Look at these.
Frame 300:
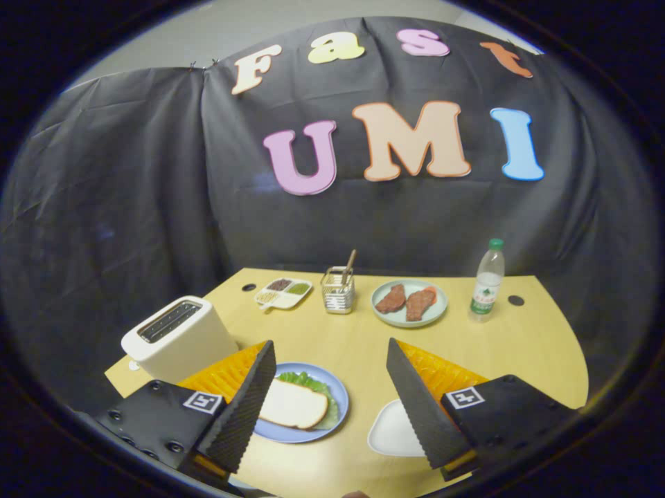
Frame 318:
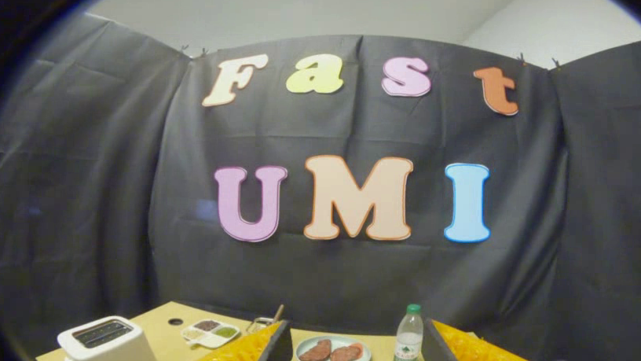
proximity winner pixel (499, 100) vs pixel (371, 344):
pixel (371, 344)
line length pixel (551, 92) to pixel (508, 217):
80 cm
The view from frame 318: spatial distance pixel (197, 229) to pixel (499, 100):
144 cm
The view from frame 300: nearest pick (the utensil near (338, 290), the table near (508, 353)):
the table
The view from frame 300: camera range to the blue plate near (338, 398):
32 cm
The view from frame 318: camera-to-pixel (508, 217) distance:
75 cm
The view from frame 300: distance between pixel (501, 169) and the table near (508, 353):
64 cm
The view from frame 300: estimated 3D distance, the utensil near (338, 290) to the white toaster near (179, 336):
40 cm
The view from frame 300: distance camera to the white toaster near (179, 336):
31 cm
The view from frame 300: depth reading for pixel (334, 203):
83 cm
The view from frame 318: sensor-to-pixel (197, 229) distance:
100 cm
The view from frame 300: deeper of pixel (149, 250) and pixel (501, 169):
pixel (149, 250)
